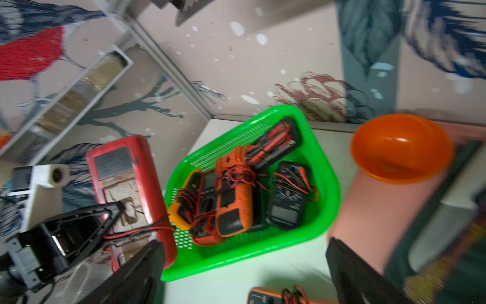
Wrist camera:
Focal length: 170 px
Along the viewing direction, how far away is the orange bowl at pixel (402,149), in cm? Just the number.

27.1

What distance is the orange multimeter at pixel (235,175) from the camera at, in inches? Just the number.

13.7

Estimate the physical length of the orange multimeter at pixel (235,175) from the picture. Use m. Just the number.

0.163

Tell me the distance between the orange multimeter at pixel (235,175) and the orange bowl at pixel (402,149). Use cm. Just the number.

28.5

